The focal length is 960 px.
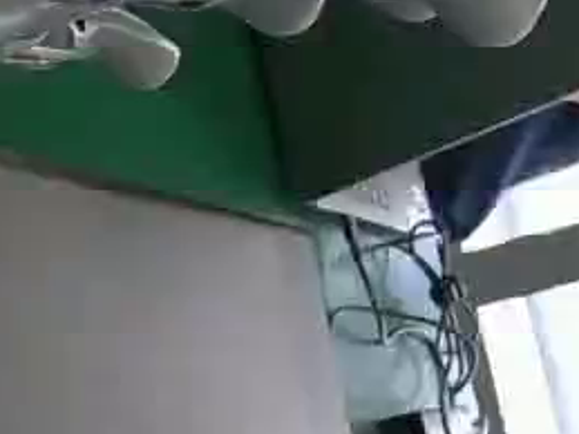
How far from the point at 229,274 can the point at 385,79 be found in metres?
0.179

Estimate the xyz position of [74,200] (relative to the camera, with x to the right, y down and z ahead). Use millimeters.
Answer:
(-79, -6, 357)

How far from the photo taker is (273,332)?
485mm

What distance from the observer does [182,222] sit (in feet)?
1.408

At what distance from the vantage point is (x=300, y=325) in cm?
52.1

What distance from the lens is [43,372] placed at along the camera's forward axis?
1.018ft

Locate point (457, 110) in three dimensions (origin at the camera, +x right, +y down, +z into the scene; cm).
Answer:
(9.5, -6.0, 54.7)

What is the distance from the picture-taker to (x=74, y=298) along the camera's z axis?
0.338 meters

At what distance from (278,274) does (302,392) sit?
0.212 feet

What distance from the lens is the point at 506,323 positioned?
143.17 inches

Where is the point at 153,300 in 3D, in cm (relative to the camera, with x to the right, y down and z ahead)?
(-5.5, 3.4, 38.8)

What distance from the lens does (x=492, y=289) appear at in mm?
3666

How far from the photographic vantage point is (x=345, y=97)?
0.587m

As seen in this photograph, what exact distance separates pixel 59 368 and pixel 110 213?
79 millimetres

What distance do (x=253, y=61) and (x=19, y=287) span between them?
1.110ft

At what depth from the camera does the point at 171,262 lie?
41.0cm
